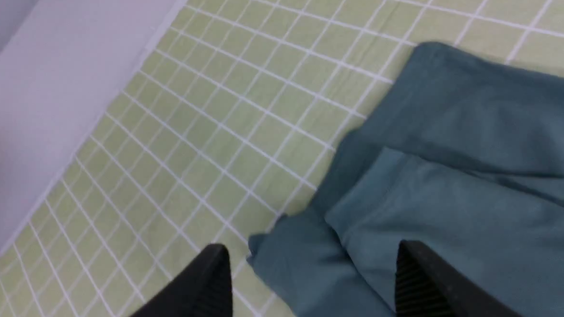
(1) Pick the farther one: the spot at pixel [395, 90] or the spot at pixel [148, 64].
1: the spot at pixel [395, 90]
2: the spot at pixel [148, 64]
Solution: 2
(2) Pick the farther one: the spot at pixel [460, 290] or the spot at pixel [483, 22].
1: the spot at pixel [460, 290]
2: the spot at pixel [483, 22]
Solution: 2
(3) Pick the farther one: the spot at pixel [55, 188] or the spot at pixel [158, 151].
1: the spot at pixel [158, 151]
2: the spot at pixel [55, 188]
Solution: 2
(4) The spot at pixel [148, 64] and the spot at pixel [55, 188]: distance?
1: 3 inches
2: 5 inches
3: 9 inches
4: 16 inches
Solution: 3
